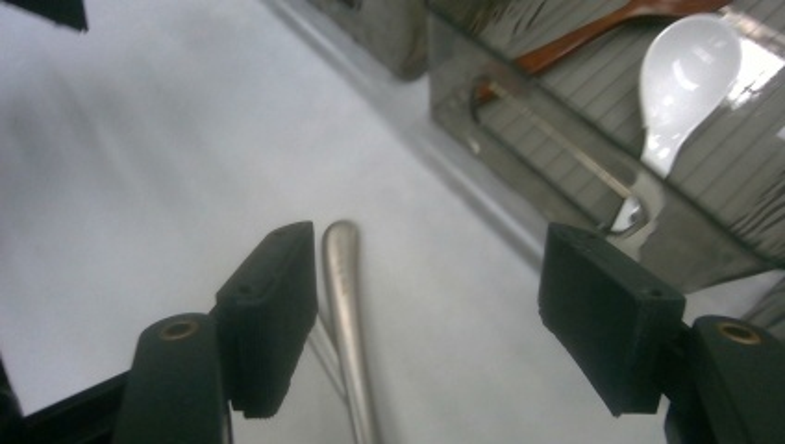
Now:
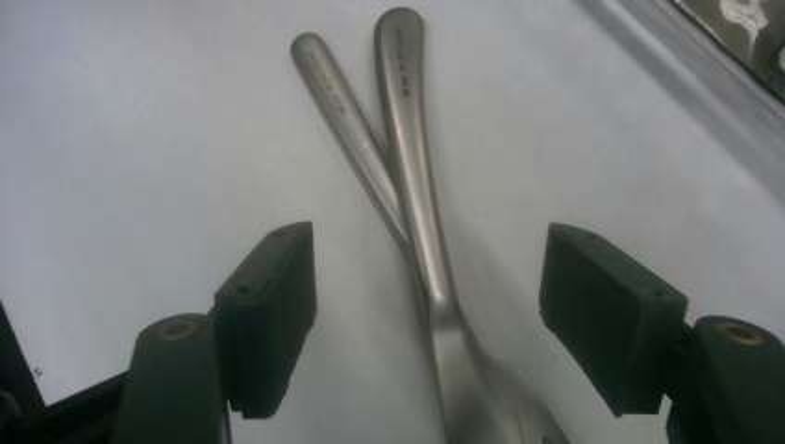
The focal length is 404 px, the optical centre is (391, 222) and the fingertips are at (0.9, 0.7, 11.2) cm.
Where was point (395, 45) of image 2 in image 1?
[336, 253]
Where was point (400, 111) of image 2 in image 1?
[342, 302]
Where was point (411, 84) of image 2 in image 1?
[349, 283]
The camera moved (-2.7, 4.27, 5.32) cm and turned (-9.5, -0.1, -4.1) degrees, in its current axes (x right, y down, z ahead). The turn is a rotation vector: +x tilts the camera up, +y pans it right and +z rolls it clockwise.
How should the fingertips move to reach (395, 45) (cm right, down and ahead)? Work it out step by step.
Match in image 1: (336, 253)
Lens distortion: small
Without the rotation = (336, 253) rotated by (9.5, 0.1, 4.1) degrees = (337, 182)
Disparity in y = 182 − 45 = 137 px
Pixels from centre = 182 − 222 = -40 px
Depth = (focal length × move down − pixels from centre × move ahead) / disparity = (404 × 4.27 − (-40) × 5.32) / 137 = (1725.08 − (-212.8)) / 137 = 1937.88 / 137 = 14.1 cm
Right of the camera = (x − centre x) × depth / focal length = (395 − 391) × 14.1 / 404 = 0.1 cm
Down from the camera = (y − centre y) × depth / focal length = (45 − 222) × 14.1 / 404 = -6.2 cm
From the fingertips = (right, down, depth) − fingertips = (0.1, -6.2, 14.1) − (0.9, 0.7, 11.2) = (-0.8, -6.9, 2.9) cm
Between the fingers? no
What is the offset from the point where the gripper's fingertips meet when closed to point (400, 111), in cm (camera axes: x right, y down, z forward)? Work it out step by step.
Match in image 1: (342, 302)
Lens distortion: small
Without the rotation = (342, 302) rotated by (9.5, 0.1, 4.1) degrees = (340, 230)
Disparity in y = 230 − 111 = 119 px
Pixels from centre = 230 − 222 = 8 px
Depth = (focal length × move down − pixels from centre × move ahead) / disparity = (404 × 4.27 − 8 × 5.32) / 119 = (1725.08 − 42.56) / 119 = 1682.52 / 119 = 14.1 cm
Right of the camera = (x − centre x) × depth / focal length = (400 − 391) × 14.1 / 404 = 0.3 cm
Down from the camera = (y − centre y) × depth / focal length = (111 − 222) × 14.1 / 404 = -3.9 cm
From the fingertips = (right, down, depth) − fingertips = (0.3, -3.9, 14.1) − (0.9, 0.7, 11.2) = (-0.6, -4.6, 2.9) cm
Between the fingers? no
